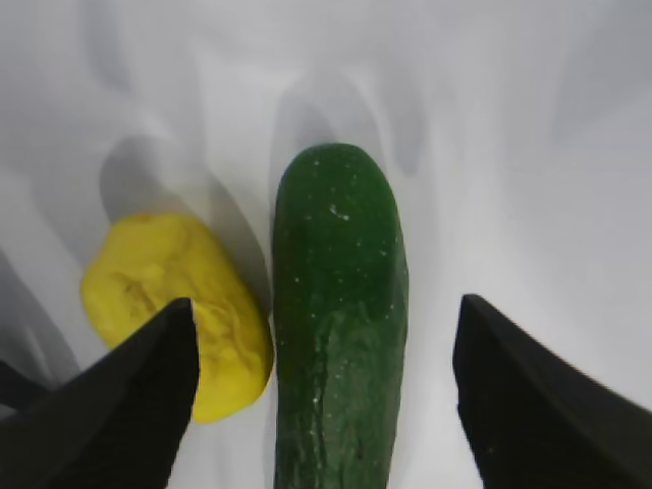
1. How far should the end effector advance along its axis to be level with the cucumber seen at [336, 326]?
approx. 1.1 cm
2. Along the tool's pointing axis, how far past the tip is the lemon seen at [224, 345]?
approx. 1.9 cm
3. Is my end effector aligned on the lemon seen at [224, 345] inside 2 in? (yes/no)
yes
